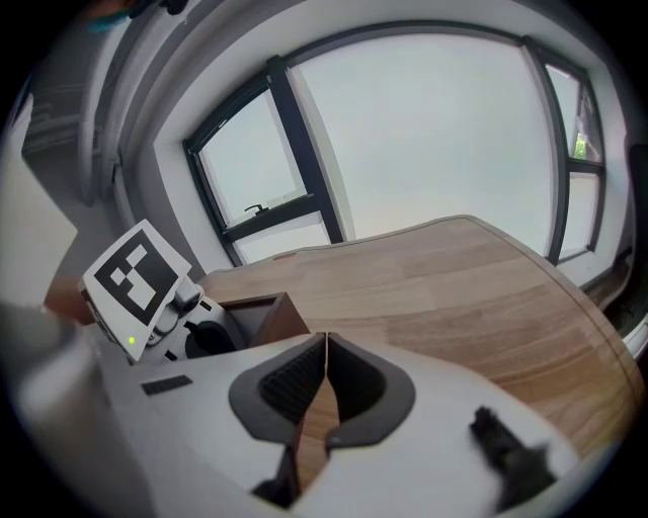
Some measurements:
<question>Point x=215, y=214 is less than 540 millimetres from camera, true?</question>
<answer>no</answer>
<question>What is the distance between the camera and point x=443, y=189? Reply in plain English.</question>
<answer>Maybe 666 millimetres.</answer>
<question>Is point x=293, y=348 out past 200 millimetres from the camera?</question>
<answer>no</answer>
